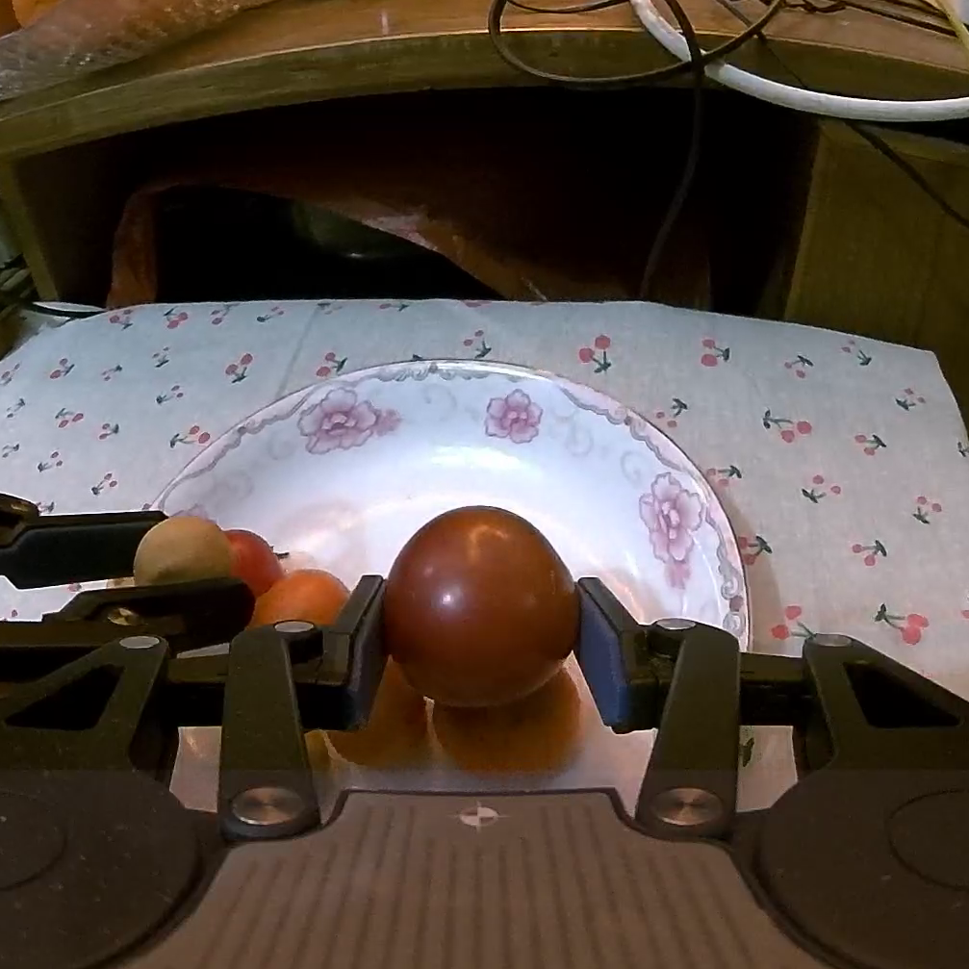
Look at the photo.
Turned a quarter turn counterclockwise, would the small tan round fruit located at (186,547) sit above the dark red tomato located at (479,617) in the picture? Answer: No
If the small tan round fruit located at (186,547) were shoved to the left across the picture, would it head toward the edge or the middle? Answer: The edge
